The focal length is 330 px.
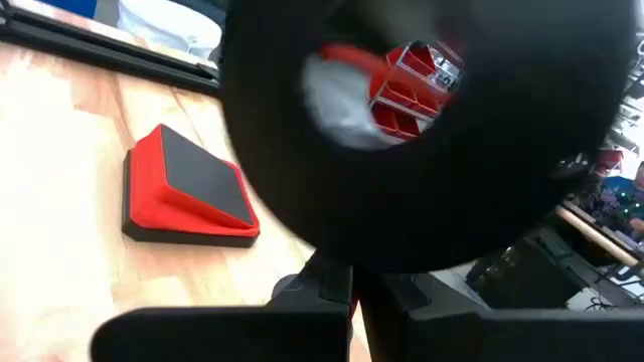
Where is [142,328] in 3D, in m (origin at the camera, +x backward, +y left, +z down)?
(-0.035, 0.019, 0.016)

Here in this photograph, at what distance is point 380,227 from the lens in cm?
6.2

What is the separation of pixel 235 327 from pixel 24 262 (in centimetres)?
23.6

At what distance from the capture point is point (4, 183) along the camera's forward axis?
229 mm

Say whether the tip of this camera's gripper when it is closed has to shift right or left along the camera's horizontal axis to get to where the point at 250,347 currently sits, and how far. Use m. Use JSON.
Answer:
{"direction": "left", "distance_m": 0.019}

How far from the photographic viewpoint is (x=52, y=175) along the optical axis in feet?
0.837

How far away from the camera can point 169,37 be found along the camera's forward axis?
1341 millimetres

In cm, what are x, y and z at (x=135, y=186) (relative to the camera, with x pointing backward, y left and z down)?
(-26.4, 15.3, 0.3)

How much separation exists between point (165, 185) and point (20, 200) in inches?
3.76

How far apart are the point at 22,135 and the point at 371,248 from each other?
13.34 inches

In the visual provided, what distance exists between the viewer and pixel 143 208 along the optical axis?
24.4 centimetres

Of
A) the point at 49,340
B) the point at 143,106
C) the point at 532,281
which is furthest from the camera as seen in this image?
the point at 532,281

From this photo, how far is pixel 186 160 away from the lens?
0.287 m

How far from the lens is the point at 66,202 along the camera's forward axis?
0.794ft

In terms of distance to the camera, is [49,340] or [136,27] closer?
[49,340]

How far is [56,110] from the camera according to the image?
0.318 metres

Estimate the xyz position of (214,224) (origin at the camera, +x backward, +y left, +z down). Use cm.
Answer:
(-27.7, 9.3, 3.6)

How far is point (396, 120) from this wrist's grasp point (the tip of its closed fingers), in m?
3.429

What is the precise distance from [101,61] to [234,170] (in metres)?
0.251

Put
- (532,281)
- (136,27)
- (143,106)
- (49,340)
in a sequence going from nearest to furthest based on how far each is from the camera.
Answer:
(49,340) < (143,106) < (136,27) < (532,281)

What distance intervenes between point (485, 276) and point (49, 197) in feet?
7.784

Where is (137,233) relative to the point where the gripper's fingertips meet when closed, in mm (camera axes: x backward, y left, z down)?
(-136, 152, 20)

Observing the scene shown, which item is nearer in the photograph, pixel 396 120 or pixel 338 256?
pixel 338 256

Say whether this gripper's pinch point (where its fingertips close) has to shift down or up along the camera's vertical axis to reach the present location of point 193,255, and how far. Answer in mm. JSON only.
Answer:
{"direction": "down", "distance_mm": 41}

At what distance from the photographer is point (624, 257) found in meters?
1.588

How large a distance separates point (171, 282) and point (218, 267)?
1.60 inches

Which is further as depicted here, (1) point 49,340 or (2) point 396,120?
(2) point 396,120
